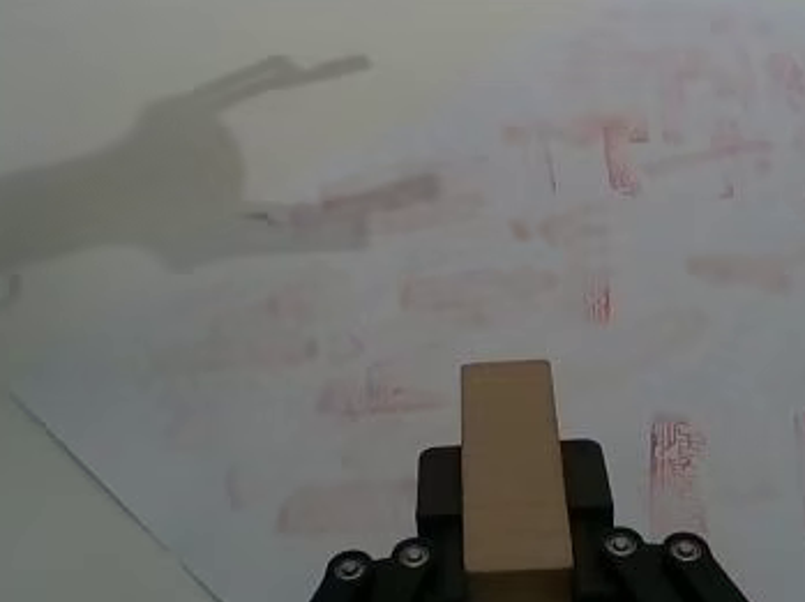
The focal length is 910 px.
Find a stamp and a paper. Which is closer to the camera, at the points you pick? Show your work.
Stamp: pixel (515, 492), depth ~ 14.9 cm
Paper: pixel (723, 192), depth ~ 27.6 cm
Depths: 14.9 < 27.6
Answer: stamp
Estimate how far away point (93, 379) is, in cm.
22.6
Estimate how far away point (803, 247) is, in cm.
25.7
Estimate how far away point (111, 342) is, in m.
0.23
